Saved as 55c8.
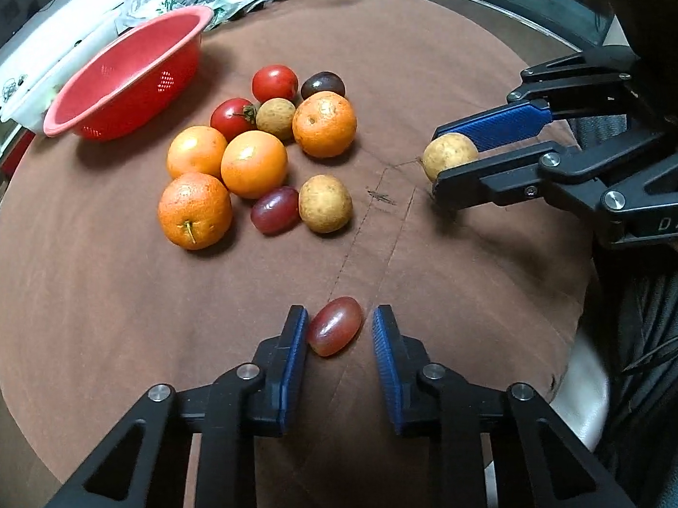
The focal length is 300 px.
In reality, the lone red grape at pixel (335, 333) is 2 cm wide.
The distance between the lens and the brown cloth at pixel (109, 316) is 15 cm.
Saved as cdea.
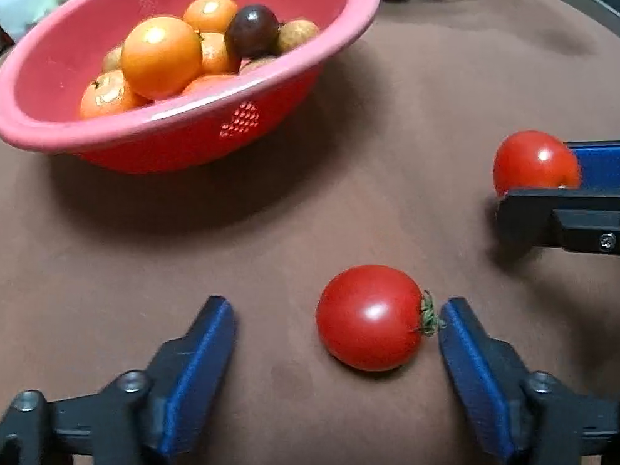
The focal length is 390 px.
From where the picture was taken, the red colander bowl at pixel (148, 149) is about 14 cm away.
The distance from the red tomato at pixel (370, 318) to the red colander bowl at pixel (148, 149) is 10 cm.
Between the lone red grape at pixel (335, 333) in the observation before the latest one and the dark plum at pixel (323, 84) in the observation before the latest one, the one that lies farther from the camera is the dark plum.
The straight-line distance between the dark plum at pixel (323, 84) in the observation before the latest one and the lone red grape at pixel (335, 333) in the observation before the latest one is 17 cm.
